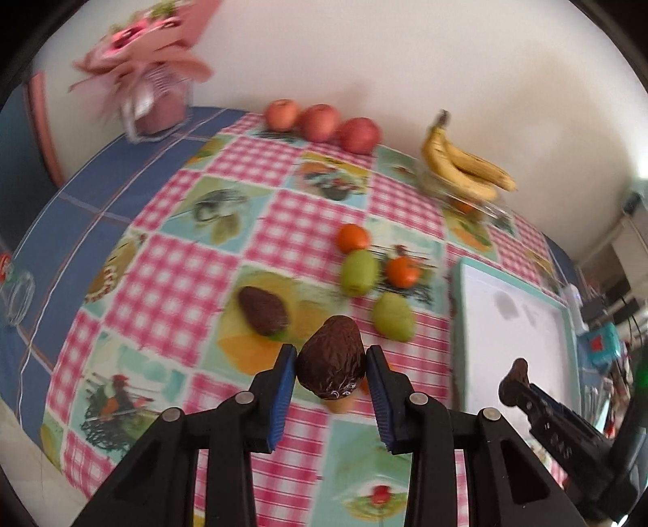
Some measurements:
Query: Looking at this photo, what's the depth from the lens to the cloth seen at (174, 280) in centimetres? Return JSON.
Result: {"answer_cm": 22.2}
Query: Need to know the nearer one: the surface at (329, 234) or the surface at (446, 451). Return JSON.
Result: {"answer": "surface at (446, 451)"}
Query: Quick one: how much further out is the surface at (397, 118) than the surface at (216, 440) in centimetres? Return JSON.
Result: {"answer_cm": 36.0}
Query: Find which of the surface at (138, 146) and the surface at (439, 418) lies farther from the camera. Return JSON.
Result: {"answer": "surface at (138, 146)"}
